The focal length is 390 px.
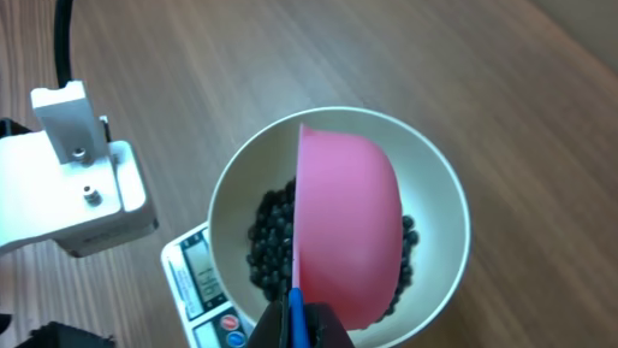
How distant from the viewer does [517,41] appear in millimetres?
423

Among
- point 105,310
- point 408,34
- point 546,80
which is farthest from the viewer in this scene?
point 408,34

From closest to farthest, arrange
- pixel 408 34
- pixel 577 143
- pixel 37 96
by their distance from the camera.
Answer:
1. pixel 37 96
2. pixel 577 143
3. pixel 408 34

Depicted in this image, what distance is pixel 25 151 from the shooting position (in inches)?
6.40

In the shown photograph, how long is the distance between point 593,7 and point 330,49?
265 mm

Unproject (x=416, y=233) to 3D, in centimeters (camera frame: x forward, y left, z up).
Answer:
(29.8, -8.2, -4.5)

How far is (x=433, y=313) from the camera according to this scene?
0.223 meters

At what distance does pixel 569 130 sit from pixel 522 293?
166 mm

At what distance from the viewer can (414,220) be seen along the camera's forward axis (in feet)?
0.989

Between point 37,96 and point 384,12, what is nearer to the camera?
point 37,96

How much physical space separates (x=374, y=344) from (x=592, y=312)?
19.7 centimetres

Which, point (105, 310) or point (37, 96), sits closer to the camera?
point (37, 96)

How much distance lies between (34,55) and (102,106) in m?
0.146

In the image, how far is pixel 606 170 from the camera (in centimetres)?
35.2

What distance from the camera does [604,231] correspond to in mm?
330

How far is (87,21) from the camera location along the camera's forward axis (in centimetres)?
50.8

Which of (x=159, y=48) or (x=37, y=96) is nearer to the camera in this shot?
(x=37, y=96)

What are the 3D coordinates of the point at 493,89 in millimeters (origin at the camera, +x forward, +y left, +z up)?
(400, -188, 86)

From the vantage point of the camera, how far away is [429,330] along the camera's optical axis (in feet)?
1.019

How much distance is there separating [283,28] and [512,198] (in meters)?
0.311

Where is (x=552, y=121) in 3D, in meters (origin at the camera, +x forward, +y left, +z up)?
(0.379, -0.235, 0.051)

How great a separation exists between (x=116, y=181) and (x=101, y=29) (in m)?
0.431

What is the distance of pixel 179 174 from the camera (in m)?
0.395
